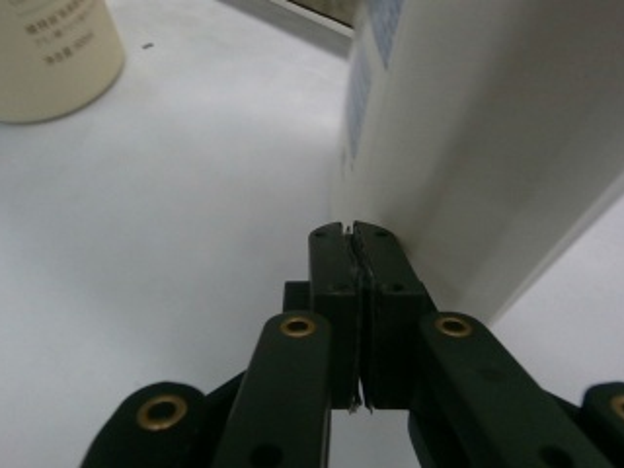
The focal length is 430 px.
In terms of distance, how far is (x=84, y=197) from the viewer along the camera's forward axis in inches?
6.60

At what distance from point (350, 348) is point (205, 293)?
0.265 feet

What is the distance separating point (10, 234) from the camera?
15.8 centimetres

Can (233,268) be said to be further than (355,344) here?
Yes

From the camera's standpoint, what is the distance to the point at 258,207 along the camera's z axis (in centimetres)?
16.6

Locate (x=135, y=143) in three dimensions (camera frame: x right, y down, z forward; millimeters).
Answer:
(-76, -39, 183)

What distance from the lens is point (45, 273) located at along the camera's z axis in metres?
0.150

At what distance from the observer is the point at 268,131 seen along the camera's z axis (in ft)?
0.616

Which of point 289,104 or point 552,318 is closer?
point 552,318

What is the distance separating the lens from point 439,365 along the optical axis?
6.3 cm

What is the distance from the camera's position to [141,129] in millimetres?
187

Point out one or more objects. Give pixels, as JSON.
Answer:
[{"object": "white bottle", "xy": [502, 125]}]

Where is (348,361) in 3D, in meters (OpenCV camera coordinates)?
(0.007, 0.024, 0.080)

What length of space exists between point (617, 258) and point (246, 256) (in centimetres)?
13.8

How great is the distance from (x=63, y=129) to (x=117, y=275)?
82mm

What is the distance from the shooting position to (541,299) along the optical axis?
0.148 metres

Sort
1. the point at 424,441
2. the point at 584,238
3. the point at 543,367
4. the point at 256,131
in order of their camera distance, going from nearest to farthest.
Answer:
1. the point at 424,441
2. the point at 543,367
3. the point at 584,238
4. the point at 256,131

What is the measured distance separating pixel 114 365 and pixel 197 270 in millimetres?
40
